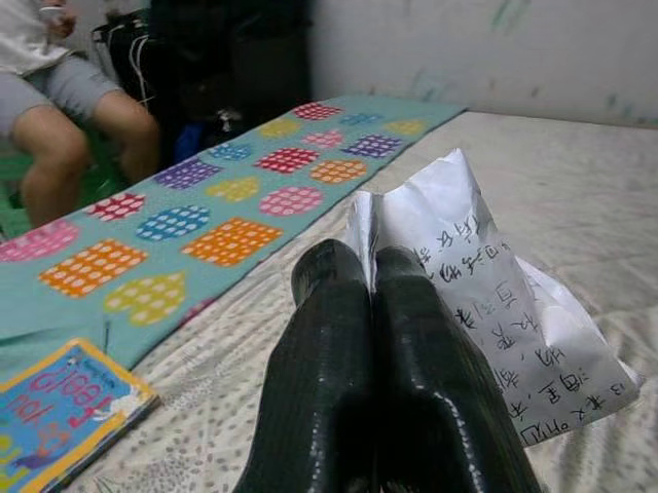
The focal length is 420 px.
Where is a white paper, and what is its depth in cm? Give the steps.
Pixel: (560, 379)
Edge pixels: (393, 190), (579, 426)
Apparent size = √((579 − 393)² + (426 − 190)²) = 300 px
Physical size ≈ 7.4 cm
Depth = focal length × physical size / apparent size = 420 × 7.4 / 300 = 10.4 cm
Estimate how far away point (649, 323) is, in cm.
48.5
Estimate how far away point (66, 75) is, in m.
1.105
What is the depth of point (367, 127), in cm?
113.7
